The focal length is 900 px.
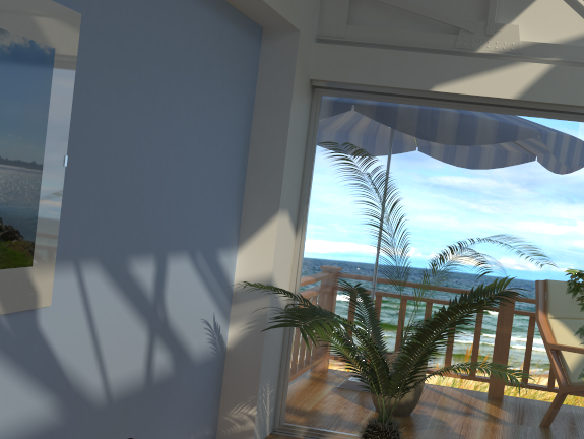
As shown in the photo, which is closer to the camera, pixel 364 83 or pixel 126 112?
pixel 126 112

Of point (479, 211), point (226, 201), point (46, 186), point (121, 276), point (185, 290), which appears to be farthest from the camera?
point (479, 211)

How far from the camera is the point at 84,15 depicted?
2.99m

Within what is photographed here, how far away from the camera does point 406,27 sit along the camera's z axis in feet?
16.3

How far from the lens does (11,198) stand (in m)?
2.70

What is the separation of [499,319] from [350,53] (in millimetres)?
1669

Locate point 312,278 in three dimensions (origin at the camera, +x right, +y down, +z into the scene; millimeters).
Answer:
(117, 338, 5121)

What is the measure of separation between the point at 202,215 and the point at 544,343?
1990 millimetres

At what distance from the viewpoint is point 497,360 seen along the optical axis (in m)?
4.85

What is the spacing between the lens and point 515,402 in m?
4.82

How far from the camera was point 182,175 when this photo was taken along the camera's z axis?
3.93m

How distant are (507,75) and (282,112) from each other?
1.20 m

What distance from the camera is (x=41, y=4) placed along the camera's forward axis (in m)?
2.73

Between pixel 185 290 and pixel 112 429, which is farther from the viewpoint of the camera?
pixel 185 290

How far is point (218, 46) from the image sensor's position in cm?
417

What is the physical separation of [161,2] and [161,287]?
3.82 ft

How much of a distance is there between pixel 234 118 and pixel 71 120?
1.57 metres

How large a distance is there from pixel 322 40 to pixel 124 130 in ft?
6.52

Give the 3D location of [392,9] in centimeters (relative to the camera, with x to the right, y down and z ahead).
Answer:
(56, -116, 498)

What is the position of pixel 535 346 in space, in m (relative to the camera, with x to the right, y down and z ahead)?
(1.33, 0.69, 4.80)

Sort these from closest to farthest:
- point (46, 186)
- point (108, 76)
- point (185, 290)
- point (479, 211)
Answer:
point (46, 186), point (108, 76), point (185, 290), point (479, 211)

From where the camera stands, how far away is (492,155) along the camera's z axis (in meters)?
4.86

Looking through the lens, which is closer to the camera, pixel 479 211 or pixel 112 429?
pixel 112 429
